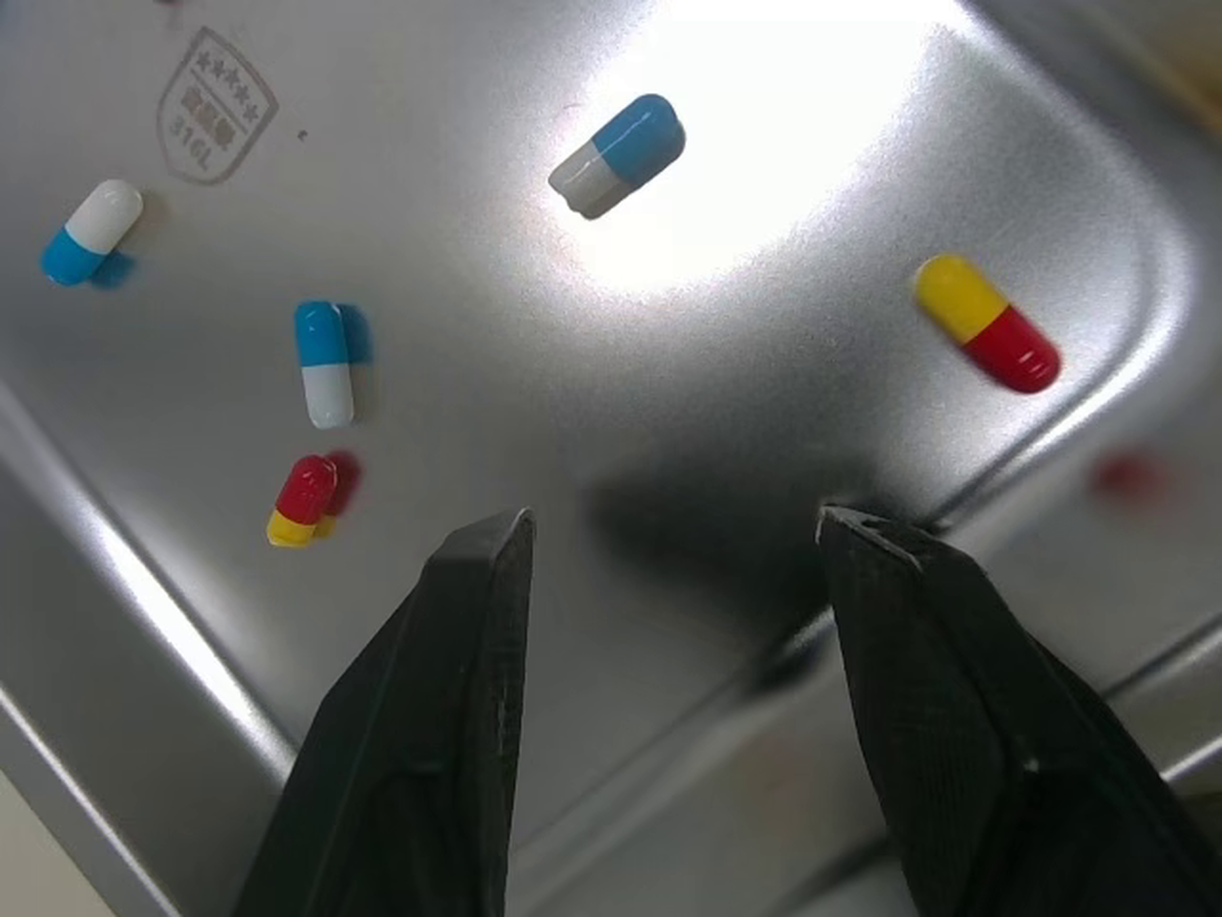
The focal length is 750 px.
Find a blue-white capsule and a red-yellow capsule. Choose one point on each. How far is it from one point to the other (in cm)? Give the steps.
Blue-white capsule: pixel (617, 155), depth ~ 10.1 cm
Red-yellow capsule: pixel (986, 323), depth ~ 9.1 cm
Gap across the image ~ 5.1 cm
Depth gap = 10.1 - 9.1 = 1.0 cm
Straight-line distance = sqrt(gap across the image**2 + depth gap**2) = sqrt(5.1**2 + 1.0**2) = 5.2 cm
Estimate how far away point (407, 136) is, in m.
0.12
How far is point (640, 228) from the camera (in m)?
0.11
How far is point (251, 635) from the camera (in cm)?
14.3
